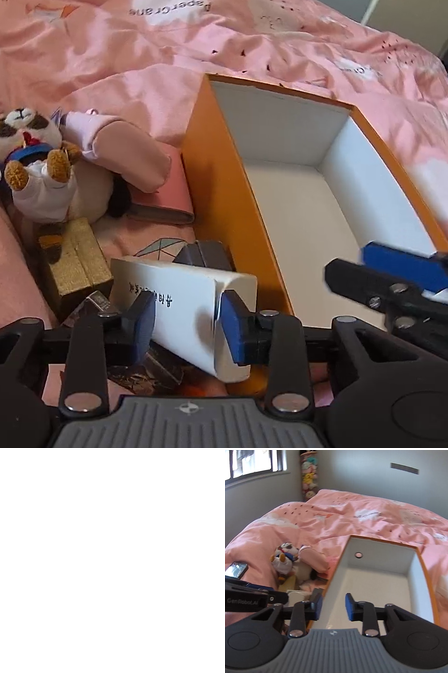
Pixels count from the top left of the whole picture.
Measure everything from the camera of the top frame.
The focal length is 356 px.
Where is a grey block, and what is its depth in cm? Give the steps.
Pixel: (206, 254)
Edge pixels: (180, 249), (230, 257)
Size in pixels = √((230 − 180)² + (257 − 249)²) = 51 px
Real size ≈ 3.8 cm
Distance = focal length × real size ÷ size in pixels = 356 × 3.8 ÷ 51 = 26.5 cm
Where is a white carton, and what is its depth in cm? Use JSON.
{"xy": [177, 292], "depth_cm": 20.6}
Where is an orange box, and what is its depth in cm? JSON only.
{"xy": [220, 192], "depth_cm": 30.1}
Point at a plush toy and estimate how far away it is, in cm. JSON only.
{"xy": [36, 164], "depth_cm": 22.5}
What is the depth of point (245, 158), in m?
0.465
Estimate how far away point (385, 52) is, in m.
1.028
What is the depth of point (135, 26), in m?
0.588
